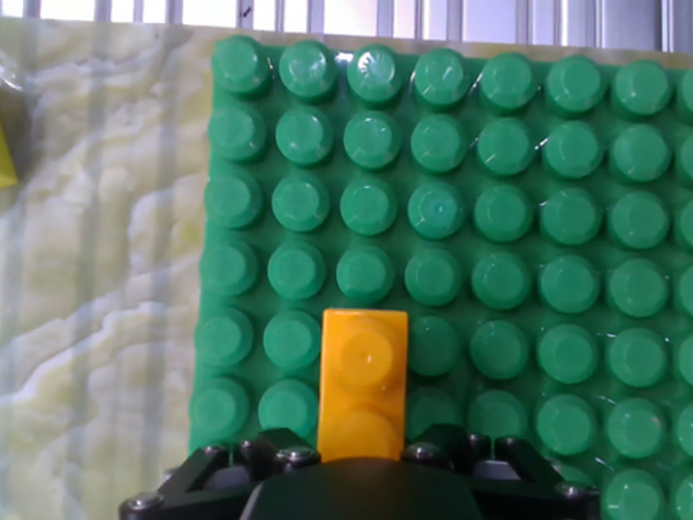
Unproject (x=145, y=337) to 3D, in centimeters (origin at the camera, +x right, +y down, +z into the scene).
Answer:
(-10.9, 4.2, 36.0)

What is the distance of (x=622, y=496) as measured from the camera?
284mm

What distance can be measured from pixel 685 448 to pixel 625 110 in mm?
156

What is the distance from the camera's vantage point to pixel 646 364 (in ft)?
0.946

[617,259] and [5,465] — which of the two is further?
[5,465]

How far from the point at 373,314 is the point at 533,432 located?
109 millimetres

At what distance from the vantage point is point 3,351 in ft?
1.184

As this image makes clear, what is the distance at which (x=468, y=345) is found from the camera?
0.986 ft

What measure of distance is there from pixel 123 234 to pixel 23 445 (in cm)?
12.3

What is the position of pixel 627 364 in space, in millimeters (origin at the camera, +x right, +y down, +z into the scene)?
(126, 47, 290)

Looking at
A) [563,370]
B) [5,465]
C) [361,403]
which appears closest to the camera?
[361,403]

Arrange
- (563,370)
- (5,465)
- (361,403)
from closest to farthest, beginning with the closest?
(361,403), (563,370), (5,465)

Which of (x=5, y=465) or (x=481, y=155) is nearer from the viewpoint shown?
(x=481, y=155)

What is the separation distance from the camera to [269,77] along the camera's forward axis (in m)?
0.309

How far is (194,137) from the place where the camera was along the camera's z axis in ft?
1.204

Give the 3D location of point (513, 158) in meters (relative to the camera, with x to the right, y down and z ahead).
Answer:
(0.078, -0.047, 0.300)

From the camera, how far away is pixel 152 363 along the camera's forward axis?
0.359m

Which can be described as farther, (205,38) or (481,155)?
(205,38)

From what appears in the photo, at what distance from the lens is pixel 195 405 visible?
0.966 feet

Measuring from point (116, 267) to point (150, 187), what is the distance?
48 mm

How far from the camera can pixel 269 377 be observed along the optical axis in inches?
11.87

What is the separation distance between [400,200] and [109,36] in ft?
0.645

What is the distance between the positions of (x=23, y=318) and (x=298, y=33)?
0.217 m
